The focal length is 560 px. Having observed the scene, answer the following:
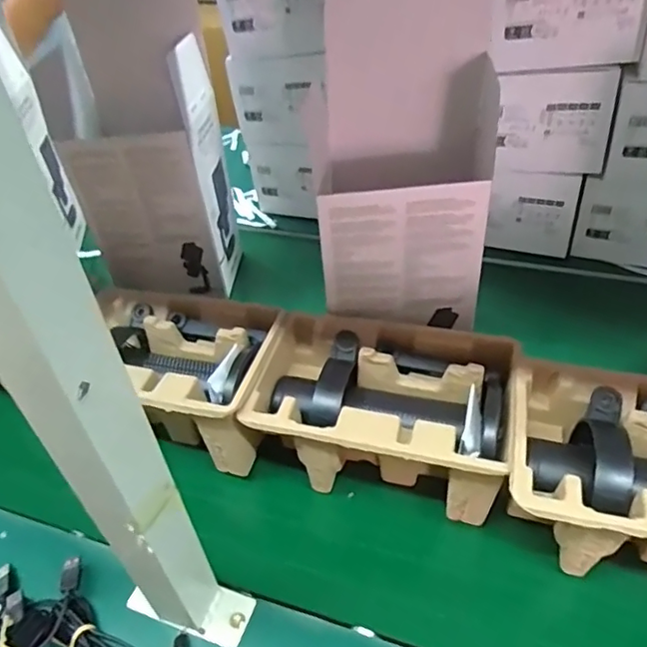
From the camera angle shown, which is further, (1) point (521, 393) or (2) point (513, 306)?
(2) point (513, 306)

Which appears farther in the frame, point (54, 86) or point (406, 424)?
point (54, 86)

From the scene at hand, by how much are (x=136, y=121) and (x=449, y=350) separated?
48.4cm

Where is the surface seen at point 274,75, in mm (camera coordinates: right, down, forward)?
(-64, -322, 734)

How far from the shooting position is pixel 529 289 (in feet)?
2.482

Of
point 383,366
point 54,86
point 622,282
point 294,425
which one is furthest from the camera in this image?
point 622,282

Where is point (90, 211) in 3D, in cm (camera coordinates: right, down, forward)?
(-27.1, -13.0, 65.0)

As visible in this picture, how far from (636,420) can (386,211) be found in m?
0.263

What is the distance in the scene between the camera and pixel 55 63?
589mm

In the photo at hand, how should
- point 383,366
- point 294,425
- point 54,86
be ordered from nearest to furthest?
1. point 294,425
2. point 383,366
3. point 54,86

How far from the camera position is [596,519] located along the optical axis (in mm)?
383

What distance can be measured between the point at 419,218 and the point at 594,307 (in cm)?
35.6

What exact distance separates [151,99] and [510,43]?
423mm

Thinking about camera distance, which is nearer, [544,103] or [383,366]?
[383,366]

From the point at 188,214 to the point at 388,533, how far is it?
0.413 meters

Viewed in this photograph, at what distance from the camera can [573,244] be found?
73.7 centimetres

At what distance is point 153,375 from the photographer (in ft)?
1.626

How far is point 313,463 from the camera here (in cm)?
48.9

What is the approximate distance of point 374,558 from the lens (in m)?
0.517

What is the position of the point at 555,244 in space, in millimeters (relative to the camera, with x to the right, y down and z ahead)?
(302, -103, 737)

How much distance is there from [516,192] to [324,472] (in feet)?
1.444

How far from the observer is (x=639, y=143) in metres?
0.630

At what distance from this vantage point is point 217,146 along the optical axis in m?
0.684
